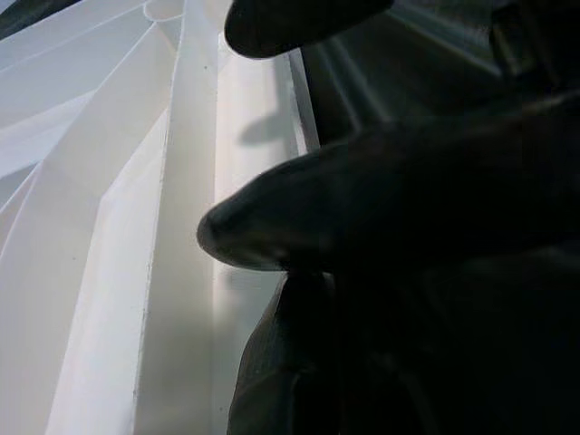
Query: Please estimate how far the spot at pixel (69,386) lies from the spot at pixel (229,249). I need it in centimetres. Roughly is fine.
Result: 9
Query: depth from camera for the spot at pixel (217,230)
I need it in centimetres. Roughly is fine.
Result: 7
Query: Assess if the spot at pixel (229,249) is at a larger distance from the camera than the spot at pixel (78,362).
Result: no
